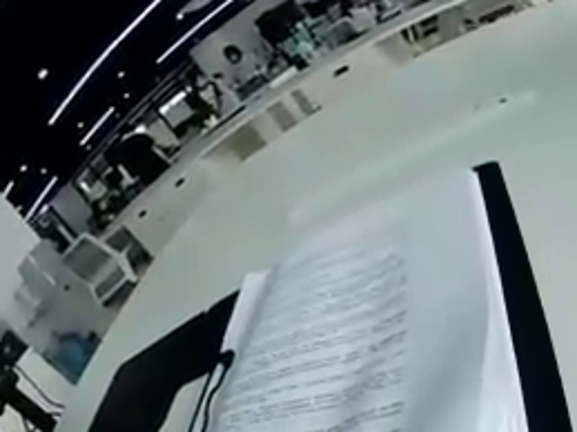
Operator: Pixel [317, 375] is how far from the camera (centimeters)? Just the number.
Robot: 23.4
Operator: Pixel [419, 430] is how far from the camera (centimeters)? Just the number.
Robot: 15.7
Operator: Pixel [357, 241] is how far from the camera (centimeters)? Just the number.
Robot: 33.5
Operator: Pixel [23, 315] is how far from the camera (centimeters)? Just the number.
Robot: 379.3
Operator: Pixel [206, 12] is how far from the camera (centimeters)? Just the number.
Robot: 583.1
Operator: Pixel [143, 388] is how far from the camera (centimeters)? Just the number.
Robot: 43.3
